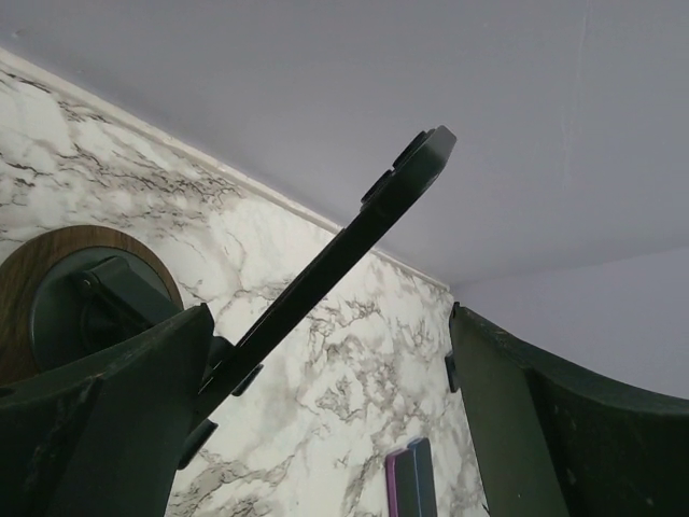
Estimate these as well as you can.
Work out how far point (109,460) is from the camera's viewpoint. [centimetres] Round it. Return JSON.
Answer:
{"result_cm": 9}
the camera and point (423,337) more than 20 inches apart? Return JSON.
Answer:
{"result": true}
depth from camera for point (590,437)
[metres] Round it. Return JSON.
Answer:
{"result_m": 0.06}
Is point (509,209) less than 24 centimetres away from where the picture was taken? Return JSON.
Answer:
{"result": false}
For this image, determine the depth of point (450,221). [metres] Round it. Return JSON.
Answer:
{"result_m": 0.53}
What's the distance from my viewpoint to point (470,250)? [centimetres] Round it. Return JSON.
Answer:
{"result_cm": 69}
